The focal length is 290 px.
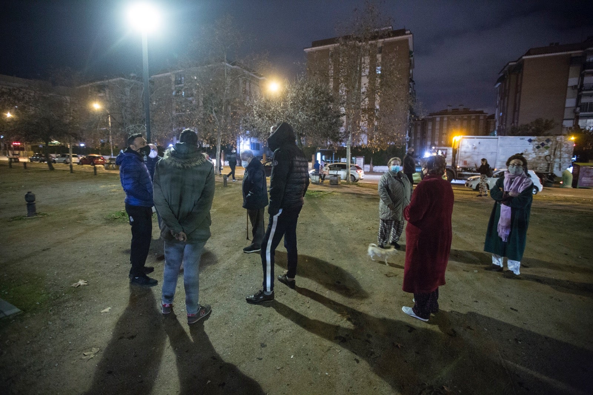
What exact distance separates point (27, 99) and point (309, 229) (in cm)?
2878

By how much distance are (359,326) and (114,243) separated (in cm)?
509

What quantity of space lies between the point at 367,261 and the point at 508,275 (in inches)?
84.0

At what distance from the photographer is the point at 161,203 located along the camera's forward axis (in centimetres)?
285

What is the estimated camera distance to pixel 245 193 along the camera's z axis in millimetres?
5148

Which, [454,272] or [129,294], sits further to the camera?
[454,272]

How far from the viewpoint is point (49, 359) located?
2625 millimetres

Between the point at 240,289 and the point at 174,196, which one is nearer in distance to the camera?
the point at 174,196

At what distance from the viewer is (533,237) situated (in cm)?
655

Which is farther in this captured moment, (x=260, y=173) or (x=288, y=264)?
(x=260, y=173)

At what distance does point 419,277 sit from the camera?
125 inches

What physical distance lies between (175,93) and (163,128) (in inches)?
154

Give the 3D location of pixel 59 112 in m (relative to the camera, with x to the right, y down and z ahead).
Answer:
(-19.20, -6.89, 23.25)

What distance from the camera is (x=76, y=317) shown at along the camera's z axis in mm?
3281

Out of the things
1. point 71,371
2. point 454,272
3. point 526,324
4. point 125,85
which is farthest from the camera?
point 125,85

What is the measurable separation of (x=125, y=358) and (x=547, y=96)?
62.3 m

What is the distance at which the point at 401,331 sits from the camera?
121 inches

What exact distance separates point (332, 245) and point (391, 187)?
166cm

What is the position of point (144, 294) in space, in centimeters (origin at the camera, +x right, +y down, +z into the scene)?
(-201, 128, 380)

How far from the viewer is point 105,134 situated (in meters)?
31.9

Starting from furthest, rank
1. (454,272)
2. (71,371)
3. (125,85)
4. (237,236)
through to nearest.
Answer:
(125,85) > (237,236) > (454,272) > (71,371)

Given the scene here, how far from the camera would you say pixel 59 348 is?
109 inches

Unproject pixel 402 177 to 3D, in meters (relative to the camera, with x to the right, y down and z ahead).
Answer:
(1.96, -0.37, 5.31)
